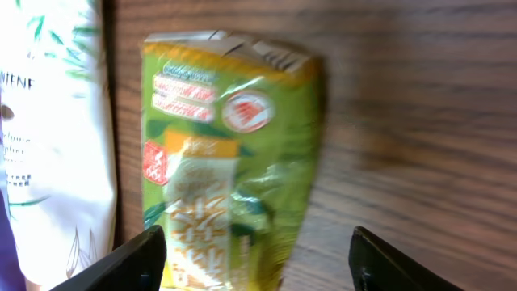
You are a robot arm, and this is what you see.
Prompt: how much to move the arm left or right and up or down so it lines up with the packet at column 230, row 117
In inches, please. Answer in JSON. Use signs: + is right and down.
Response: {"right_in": -0.3, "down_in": -1.7}

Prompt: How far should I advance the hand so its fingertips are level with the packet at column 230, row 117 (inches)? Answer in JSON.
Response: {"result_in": 0.4}

